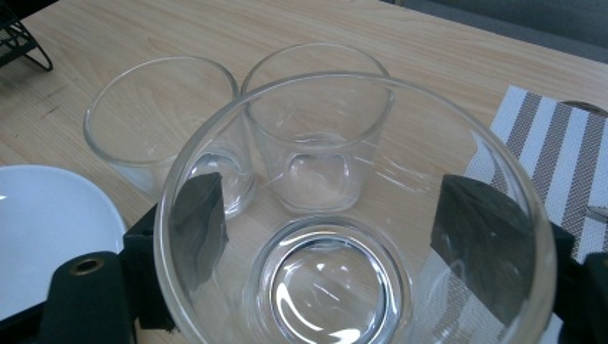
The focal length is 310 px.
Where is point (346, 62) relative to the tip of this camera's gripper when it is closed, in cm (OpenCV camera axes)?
(1.4, -6.5, 5.4)

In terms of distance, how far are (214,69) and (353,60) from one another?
0.240 ft

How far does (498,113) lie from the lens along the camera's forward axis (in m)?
0.25

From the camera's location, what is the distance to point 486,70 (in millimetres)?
274

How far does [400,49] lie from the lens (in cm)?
29.6

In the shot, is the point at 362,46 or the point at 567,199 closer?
the point at 567,199

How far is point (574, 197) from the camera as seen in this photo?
20.3 centimetres

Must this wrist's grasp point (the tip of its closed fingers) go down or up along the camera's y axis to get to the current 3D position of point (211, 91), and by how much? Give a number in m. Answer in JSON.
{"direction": "up", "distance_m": 0.053}

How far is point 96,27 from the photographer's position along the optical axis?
34.0 centimetres

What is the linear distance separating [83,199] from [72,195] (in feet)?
0.04

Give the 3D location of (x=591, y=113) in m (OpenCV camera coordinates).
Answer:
(0.225, -0.045, 0.241)

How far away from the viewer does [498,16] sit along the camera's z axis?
4.293ft

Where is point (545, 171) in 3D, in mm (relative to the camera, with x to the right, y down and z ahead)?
(169, 0, 215)

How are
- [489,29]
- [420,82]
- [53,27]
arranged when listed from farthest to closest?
[489,29] > [53,27] > [420,82]

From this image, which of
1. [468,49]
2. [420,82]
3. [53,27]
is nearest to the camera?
[420,82]

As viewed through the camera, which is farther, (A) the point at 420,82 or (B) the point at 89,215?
(A) the point at 420,82

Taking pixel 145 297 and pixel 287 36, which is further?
pixel 287 36

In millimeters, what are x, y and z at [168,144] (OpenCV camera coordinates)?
(-84, -17, 193)

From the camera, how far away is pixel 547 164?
0.714 feet

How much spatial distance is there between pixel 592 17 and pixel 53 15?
178.6 cm

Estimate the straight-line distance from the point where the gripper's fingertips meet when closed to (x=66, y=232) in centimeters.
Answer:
18.1

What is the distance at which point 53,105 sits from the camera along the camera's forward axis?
0.28 meters

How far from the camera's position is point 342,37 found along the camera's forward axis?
0.31m

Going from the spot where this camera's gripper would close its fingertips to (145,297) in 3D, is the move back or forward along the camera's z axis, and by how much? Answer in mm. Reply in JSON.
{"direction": "back", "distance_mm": 46}

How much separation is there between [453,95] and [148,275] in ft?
0.87

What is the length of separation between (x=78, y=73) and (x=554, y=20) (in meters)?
1.67

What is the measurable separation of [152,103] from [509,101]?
26.6 centimetres
